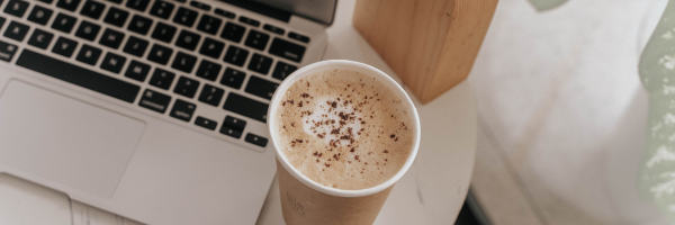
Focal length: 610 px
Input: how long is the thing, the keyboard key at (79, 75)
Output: About 90 mm
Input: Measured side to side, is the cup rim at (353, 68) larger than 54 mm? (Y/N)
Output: Y
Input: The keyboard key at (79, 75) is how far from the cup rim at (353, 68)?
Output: About 219 mm
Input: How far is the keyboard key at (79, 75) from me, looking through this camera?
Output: About 442 mm
